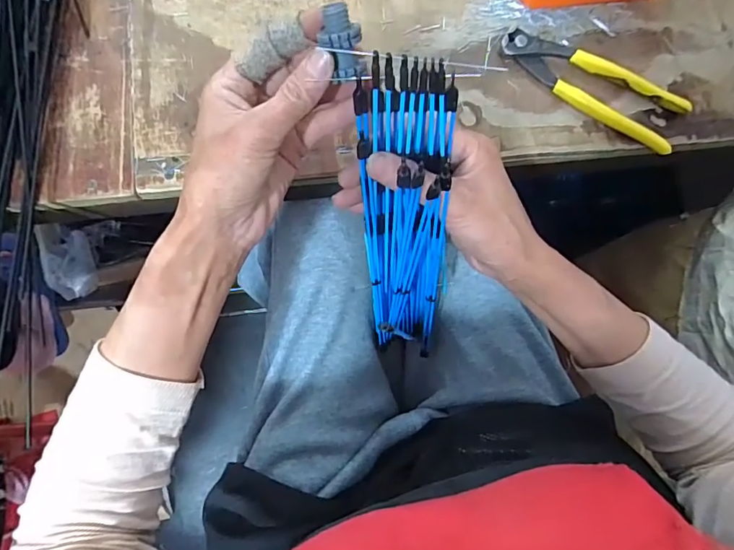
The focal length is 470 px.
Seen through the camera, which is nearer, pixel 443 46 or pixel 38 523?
pixel 38 523

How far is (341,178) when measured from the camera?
0.318m

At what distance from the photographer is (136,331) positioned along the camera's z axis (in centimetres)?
28.3

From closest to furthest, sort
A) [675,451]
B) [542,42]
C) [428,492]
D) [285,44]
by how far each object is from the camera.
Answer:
[285,44] → [428,492] → [675,451] → [542,42]

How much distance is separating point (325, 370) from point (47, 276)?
68.9 cm

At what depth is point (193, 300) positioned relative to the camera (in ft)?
0.940

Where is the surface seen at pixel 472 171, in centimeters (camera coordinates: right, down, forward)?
(6.7, -6.6, 29.8)

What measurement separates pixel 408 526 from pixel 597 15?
44.3 cm

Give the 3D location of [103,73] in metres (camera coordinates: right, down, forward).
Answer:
(-0.221, -0.169, 0.391)

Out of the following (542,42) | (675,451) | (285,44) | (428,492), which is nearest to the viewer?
(285,44)

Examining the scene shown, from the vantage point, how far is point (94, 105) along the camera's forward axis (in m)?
0.385

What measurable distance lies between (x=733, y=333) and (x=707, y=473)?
145 millimetres

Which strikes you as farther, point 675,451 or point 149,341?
point 675,451

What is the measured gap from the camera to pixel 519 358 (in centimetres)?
44.4

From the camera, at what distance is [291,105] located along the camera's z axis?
0.260m

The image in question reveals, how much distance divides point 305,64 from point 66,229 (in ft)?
2.840

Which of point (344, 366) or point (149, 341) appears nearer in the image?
point (149, 341)

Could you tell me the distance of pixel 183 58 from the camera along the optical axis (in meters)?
0.395

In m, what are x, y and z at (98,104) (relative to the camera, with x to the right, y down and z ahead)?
(-0.222, -0.142, 0.387)

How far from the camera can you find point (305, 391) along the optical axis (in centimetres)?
43.0

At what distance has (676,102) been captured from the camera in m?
0.385

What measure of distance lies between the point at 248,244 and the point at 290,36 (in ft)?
0.402

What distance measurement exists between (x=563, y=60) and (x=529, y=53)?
3.1cm
